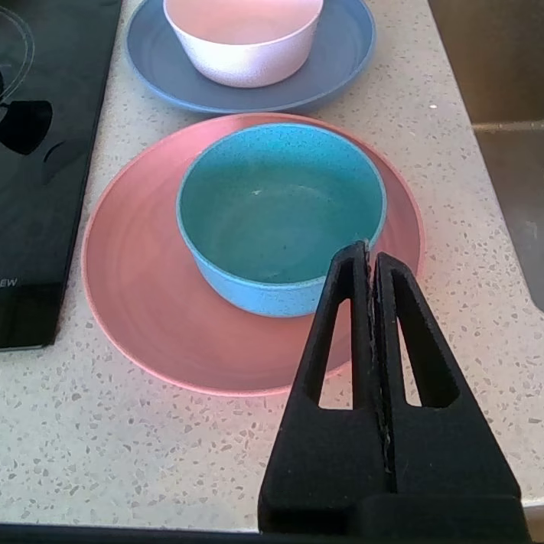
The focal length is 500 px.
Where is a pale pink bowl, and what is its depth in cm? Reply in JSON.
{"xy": [250, 31], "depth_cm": 41.2}
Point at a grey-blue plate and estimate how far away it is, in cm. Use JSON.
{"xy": [311, 89], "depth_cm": 37.3}
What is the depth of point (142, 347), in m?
0.261
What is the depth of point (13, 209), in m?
0.334
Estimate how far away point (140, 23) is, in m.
0.395
